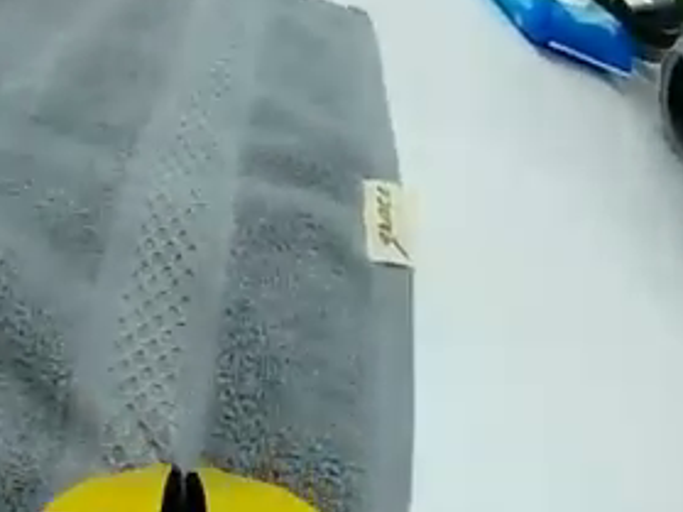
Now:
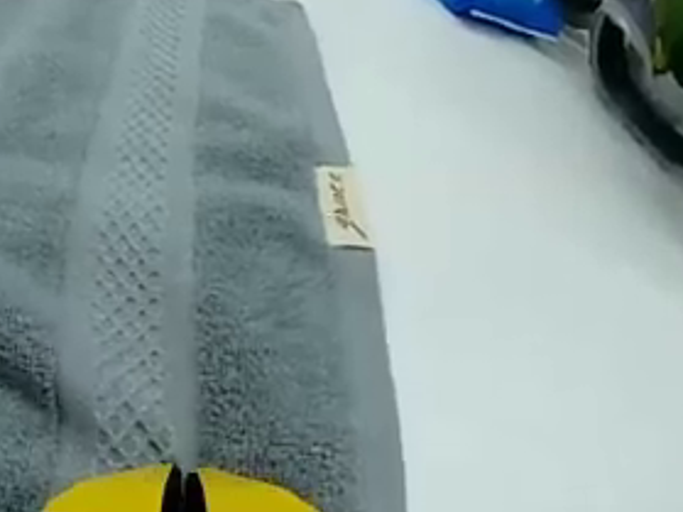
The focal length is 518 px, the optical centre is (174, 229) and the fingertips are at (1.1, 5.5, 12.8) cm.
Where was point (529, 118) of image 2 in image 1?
[592, 152]
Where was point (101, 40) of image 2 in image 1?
[162, 33]
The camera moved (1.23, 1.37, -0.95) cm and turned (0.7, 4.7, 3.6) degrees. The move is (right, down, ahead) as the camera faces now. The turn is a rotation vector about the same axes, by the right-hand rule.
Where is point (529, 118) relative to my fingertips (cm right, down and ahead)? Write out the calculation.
In image 1: (592, 152)
Lens distortion: too large to triangulate
Depth by eye ≈ 24.5 cm
Right of the camera ≈ 20.7 cm
Down from the camera ≈ -6.4 cm
Offset = (right, down, depth) − fingertips = (20.7, -6.4, 24.5) − (1.1, 5.5, 12.8) = (19.6, -11.9, 11.7) cm
Between the fingers? no
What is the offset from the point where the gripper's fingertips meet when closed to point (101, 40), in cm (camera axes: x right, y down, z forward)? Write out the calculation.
In image 1: (162, 33)
Lens distortion: too large to triangulate
Depth by eye ≈ 22.0 cm
Right of the camera ≈ -3.3 cm
Down from the camera ≈ -8.5 cm
Offset = (right, down, depth) − fingertips = (-3.3, -8.5, 22.0) − (1.1, 5.5, 12.8) = (-4.4, -14.0, 9.2) cm
Between the fingers? no
